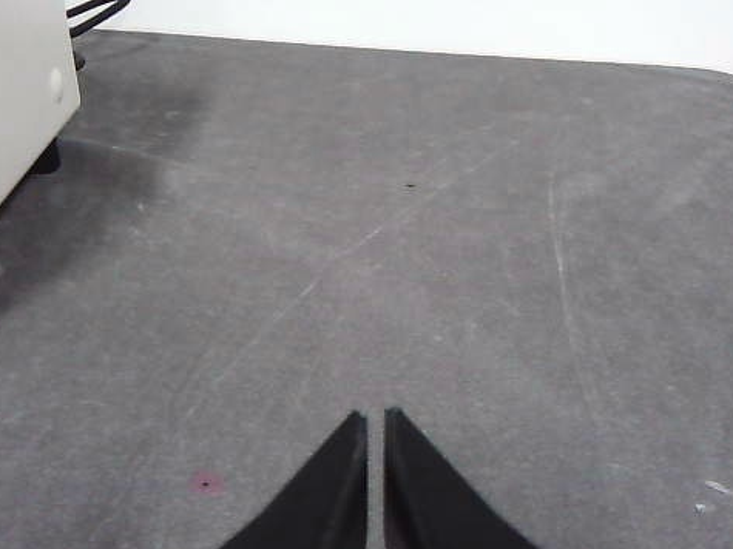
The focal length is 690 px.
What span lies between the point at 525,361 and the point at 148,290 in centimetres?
18.1

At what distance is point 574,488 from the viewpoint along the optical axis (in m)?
0.258

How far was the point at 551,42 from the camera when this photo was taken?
2.236 feet

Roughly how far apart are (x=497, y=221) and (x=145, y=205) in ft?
0.677

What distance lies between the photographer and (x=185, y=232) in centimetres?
38.1

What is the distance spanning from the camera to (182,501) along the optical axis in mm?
241

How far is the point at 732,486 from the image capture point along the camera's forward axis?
0.264 metres

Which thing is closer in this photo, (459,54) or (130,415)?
(130,415)

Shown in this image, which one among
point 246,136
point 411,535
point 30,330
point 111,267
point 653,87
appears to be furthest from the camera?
point 653,87

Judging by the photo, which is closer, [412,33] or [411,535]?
[411,535]

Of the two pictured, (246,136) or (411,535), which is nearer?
(411,535)

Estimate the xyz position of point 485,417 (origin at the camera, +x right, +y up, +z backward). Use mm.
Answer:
(48, -58, -284)

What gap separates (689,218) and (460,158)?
153 mm

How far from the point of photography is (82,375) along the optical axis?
0.940ft

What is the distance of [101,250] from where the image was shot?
0.360m

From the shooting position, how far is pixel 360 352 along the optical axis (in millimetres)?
311

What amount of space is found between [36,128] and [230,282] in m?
0.136

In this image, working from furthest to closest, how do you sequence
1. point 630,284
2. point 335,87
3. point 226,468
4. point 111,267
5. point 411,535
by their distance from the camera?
point 335,87 → point 630,284 → point 111,267 → point 226,468 → point 411,535

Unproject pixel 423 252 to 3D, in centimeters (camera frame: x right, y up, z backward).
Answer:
(3.2, 1.2, -38.3)

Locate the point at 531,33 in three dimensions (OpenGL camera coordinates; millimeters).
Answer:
(161, 236, -676)

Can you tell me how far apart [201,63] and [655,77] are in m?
0.433

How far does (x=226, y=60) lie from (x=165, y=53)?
54mm

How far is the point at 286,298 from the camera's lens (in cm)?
33.9
